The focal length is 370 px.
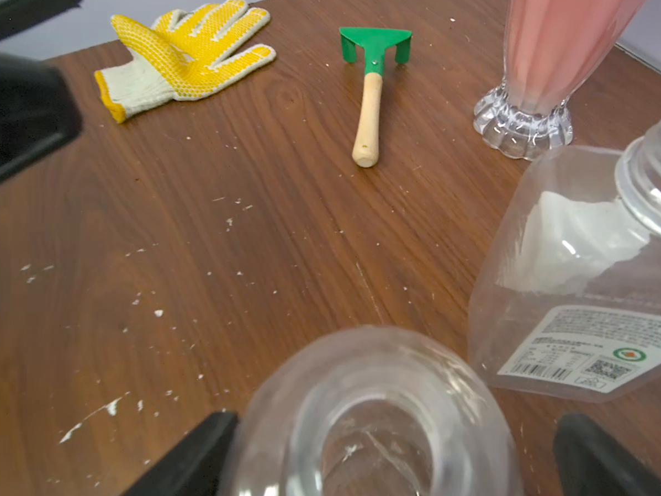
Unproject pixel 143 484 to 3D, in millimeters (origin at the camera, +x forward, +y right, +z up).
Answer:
(75, -33, -39)

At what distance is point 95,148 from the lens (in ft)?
1.16

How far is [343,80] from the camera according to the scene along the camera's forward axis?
39.1 centimetres

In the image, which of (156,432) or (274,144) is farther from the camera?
(274,144)

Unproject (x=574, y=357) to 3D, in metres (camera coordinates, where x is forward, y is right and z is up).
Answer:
(0.175, 0.123, -0.051)

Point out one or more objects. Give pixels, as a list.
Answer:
- rounded clear bottle [373, 438]

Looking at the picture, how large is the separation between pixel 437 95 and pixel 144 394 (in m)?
0.34

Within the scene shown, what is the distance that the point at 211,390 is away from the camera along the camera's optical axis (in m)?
0.24

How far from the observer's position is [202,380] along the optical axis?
24.2 centimetres

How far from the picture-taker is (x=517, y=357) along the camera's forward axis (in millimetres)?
193

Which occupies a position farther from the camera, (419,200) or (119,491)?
(419,200)

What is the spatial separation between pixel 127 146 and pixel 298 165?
15.4cm

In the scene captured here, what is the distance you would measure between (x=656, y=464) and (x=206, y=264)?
0.30 m

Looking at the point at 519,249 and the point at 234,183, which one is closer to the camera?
the point at 519,249

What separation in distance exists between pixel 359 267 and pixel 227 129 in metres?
0.19

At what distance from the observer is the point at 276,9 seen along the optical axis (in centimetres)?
47.7

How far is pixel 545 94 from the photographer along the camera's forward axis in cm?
28.4

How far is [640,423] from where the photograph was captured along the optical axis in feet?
0.67
